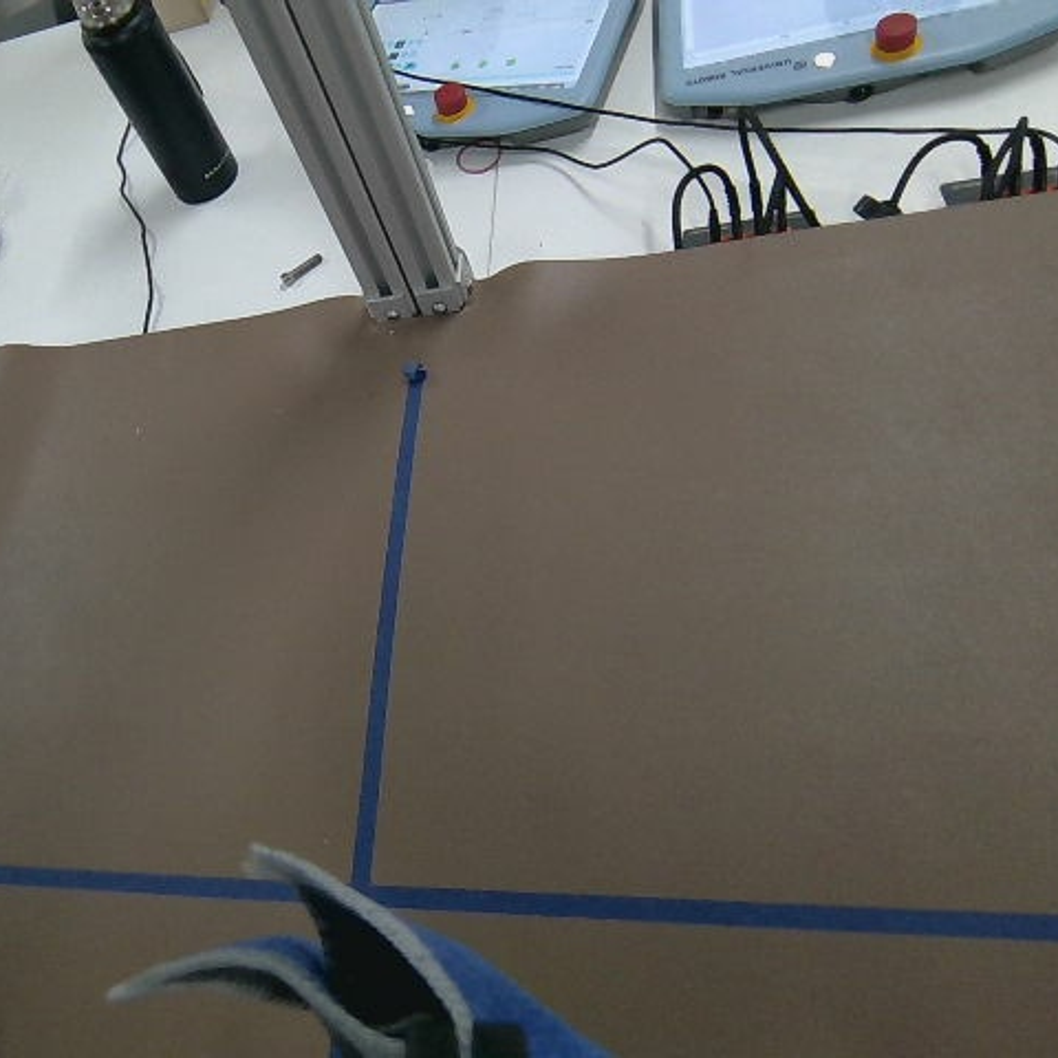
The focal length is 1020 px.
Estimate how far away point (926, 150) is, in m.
0.68
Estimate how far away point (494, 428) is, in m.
0.62
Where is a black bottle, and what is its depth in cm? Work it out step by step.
Location: (128, 45)
Opposite edges: (125, 110), (189, 72)
Size in the image = √((189 − 125)² + (110 − 72)²) = 74 px
True size ≈ 7.0 cm
Distance from the camera = focal length × true size ÷ size in the image = 1020 × 7.0 ÷ 74 = 96.5 cm
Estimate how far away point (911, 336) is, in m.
0.56
